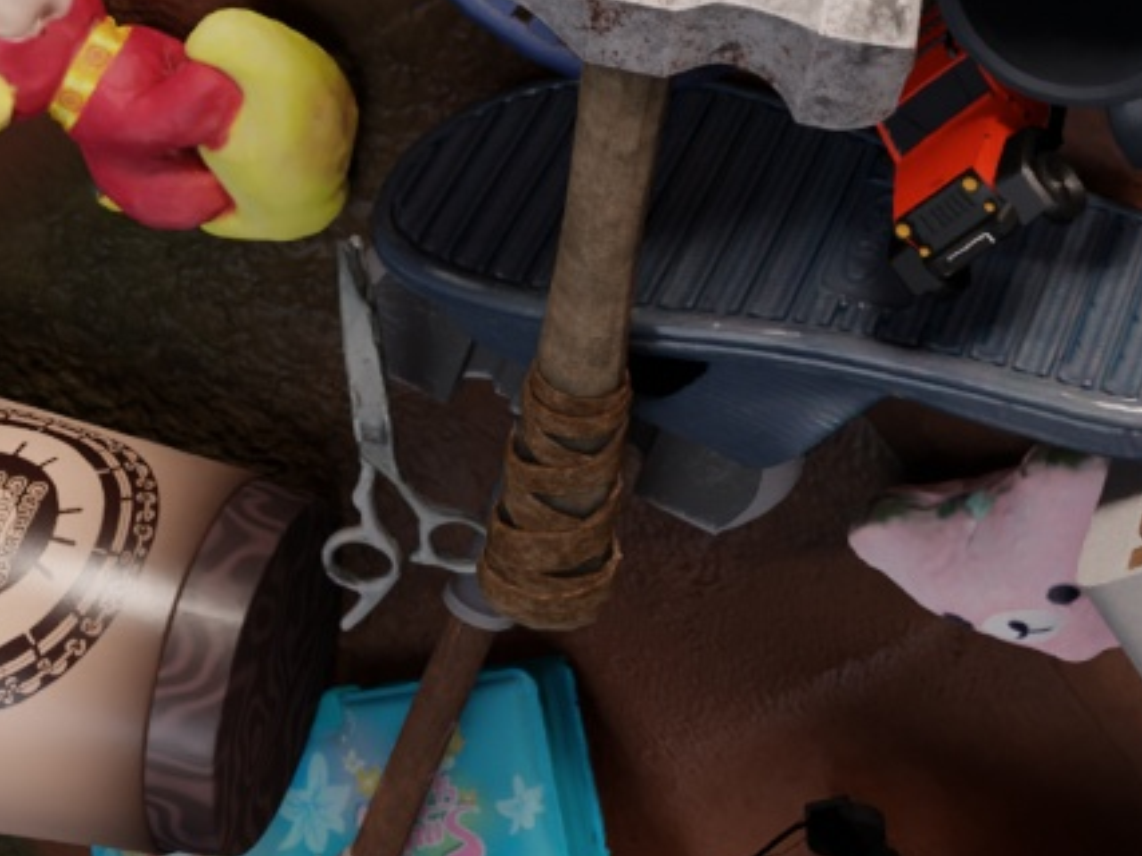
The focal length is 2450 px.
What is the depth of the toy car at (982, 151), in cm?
65.9
